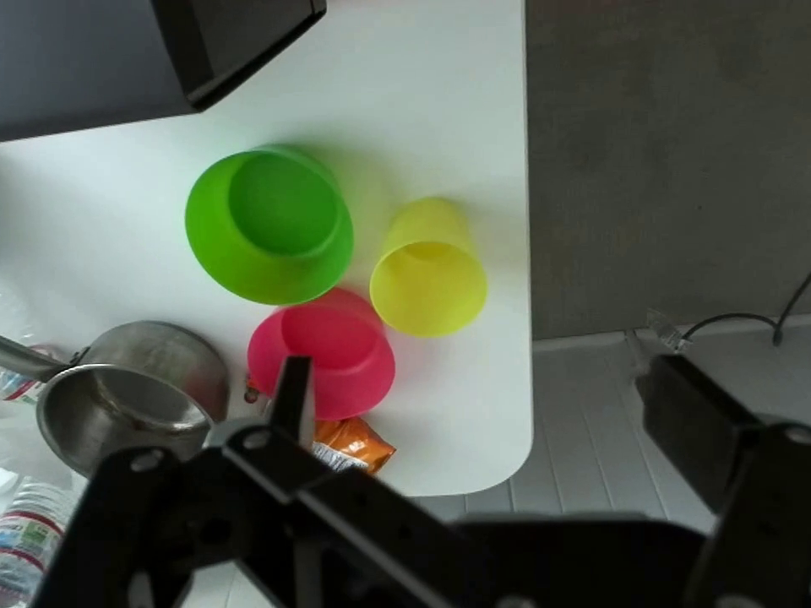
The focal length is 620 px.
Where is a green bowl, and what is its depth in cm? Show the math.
Pixel: (271, 225)
Edge pixels: (249, 150), (288, 304)
Size in the image = √((288 - 249)² + (304 - 150)²) = 159 px
True size ≈ 11.5 cm
Depth = focal length × true size / size in the image = 620 × 11.5 / 159 = 44.8 cm
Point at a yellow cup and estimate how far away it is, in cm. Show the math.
Pixel: (429, 278)
Edge pixels: (411, 334), (457, 209)
Size in the image = √((457 - 411)² + (334 - 209)²) = 133 px
True size ≈ 9.7 cm
Depth = focal length × true size / size in the image = 620 × 9.7 / 133 = 45.2 cm
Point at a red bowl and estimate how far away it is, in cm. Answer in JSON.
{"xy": [331, 347], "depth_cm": 53.1}
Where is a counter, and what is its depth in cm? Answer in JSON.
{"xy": [444, 127], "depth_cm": 42.4}
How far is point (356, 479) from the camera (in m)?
0.096
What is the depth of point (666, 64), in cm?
109.7
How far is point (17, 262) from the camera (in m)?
0.519
